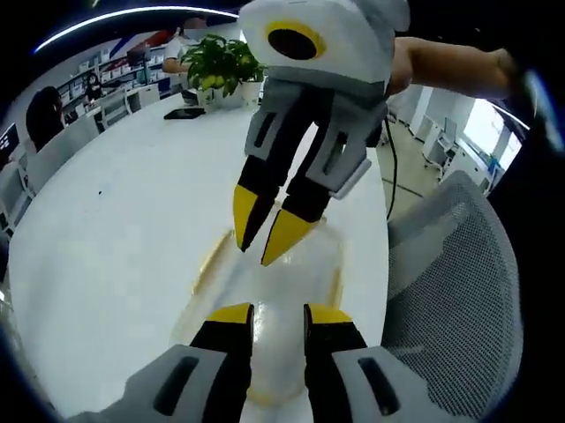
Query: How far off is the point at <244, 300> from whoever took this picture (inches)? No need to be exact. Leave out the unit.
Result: 8
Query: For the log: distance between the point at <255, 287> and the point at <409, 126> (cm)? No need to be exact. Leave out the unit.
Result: 539
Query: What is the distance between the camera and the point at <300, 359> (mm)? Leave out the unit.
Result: 157
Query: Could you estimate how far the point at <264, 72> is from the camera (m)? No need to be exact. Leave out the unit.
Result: 0.58
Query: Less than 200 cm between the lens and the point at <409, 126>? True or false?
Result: false
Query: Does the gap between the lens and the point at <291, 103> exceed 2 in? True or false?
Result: true
